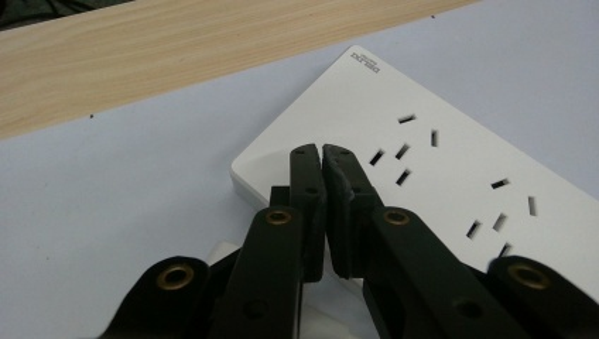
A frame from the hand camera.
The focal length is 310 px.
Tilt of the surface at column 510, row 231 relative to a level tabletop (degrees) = 1
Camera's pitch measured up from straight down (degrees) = 22
